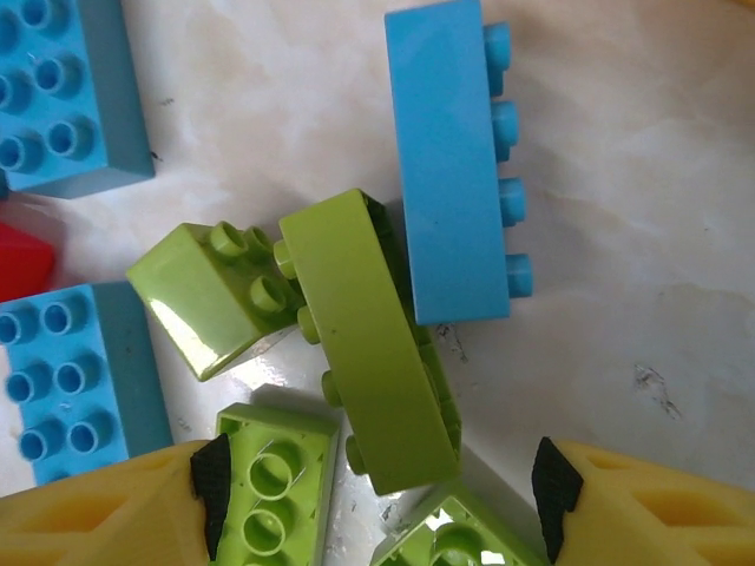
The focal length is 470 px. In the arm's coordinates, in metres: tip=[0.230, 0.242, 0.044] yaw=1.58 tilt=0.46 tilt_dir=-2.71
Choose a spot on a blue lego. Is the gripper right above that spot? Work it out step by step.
Blue lego: pixel (450, 61)
Where the gripper would land: (384, 454)
Offset right in the picture ≈ 0.014 m
Offset up in the picture ≈ 0.080 m
Picture right, in the arm's axes = (cos(yaw), sin(yaw)) = (cos(1.58), sin(1.58)) = (-0.009, 1.000)
Picture up, in the arm's axes = (-sin(yaw), cos(yaw)) = (-1.000, -0.009)
Move = offset right × picture right + offset up × picture up = 0.014 × (-0.009, 1.000) + 0.080 × (-1.000, -0.009) = (-0.080, 0.013) m
Target = tip + move = (0.230, 0.242) + (-0.080, 0.013) = (0.150, 0.255) m
Length of the move = √((-0.080)² + 0.013²) = 0.081 m
Lined up (within 0.02 m)? 0.081 ≥ 0.02, so no
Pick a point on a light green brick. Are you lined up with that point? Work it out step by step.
Light green brick: pixel (208, 282)
Where the gripper would land: (384, 454)
Offset right in the picture ≈ -0.039 m
Offset up in the picture ≈ 0.036 m
Picture right, in the arm's axes = (cos(yaw), sin(yaw)) = (cos(1.58), sin(1.58)) = (-0.009, 1.000)
Picture up, in the arm's axes = (-sin(yaw), cos(yaw)) = (-1.000, -0.009)
Move = offset right × picture right + offset up × picture up = -0.039 × (-0.009, 1.000) + 0.036 × (-1.000, -0.009) = (-0.036, -0.039) m
Target = tip + move = (0.230, 0.242) + (-0.036, -0.039) = (0.194, 0.203) m
Length of the move = √((-0.036)² + (-0.039)²) = 0.053 m
Lined up (within 0.02 m)? 0.053 ≥ 0.02, so no
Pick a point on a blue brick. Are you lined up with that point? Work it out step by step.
Blue brick: pixel (74, 142)
Where the gripper would land: (384, 454)
Offset right in the picture ≈ -0.079 m
Offset up in the picture ≈ 0.072 m
Picture right, in the arm's axes = (cos(yaw), sin(yaw)) = (cos(1.58), sin(1.58)) = (-0.009, 1.000)
Picture up, in the arm's axes = (-sin(yaw), cos(yaw)) = (-1.000, -0.009)
Move = offset right × picture right + offset up × picture up = -0.079 × (-0.009, 1.000) + 0.072 × (-1.000, -0.009) = (-0.071, -0.080) m
Target = tip + move = (0.230, 0.242) + (-0.071, -0.080) = (0.159, 0.162) m
Length of the move = √((-0.071)² + (-0.080)²) = 0.107 m
Lined up (within 0.02 m)? 0.107 ≥ 0.02, so no
